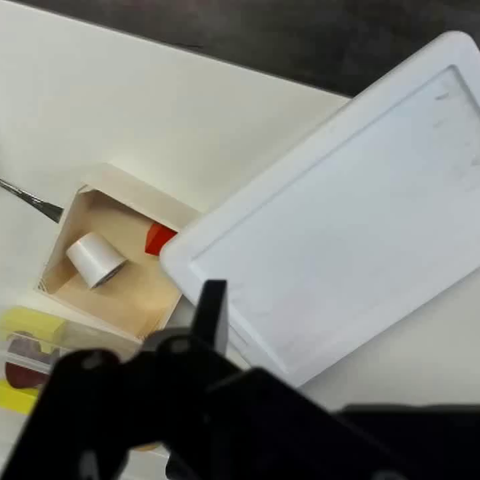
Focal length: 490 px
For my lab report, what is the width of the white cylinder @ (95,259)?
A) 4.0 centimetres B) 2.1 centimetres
A)

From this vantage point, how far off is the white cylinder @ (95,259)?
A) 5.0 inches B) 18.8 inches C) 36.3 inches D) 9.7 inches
B)

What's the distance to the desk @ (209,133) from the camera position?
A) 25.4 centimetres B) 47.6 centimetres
B)

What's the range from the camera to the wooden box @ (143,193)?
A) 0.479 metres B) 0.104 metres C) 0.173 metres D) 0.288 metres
A)

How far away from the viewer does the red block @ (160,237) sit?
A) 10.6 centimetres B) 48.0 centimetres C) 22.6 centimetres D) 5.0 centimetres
B)

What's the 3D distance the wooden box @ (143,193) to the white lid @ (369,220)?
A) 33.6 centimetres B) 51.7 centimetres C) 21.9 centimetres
C)

